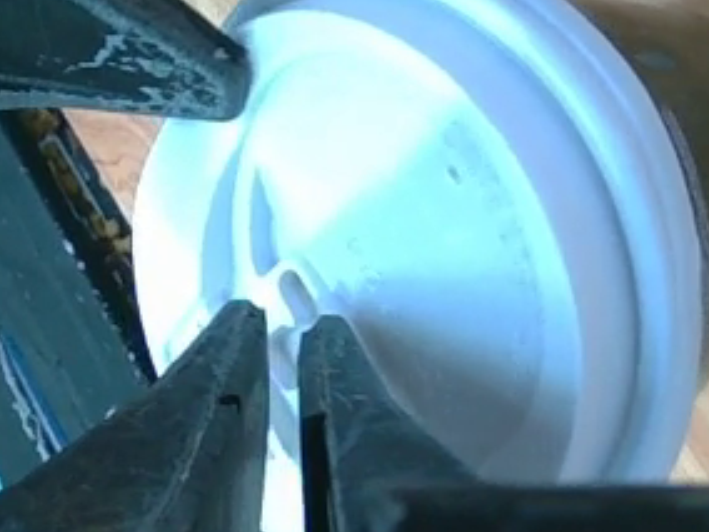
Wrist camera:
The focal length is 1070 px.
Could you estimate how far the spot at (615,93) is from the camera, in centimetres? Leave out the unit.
12.3

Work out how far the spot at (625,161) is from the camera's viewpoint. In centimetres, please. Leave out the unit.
12.1

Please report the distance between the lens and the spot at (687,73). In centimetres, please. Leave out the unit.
15.8

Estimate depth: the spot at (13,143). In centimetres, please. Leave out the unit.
38.5

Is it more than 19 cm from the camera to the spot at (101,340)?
Yes

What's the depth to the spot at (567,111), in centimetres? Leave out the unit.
12.2

